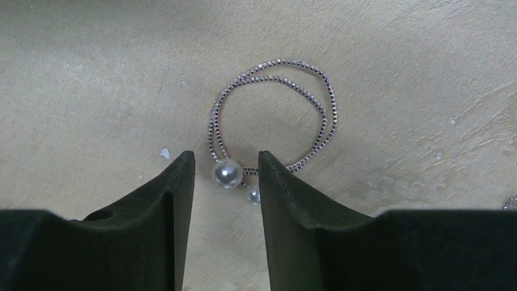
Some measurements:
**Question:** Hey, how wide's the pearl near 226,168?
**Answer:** Looks like 0.6 in.

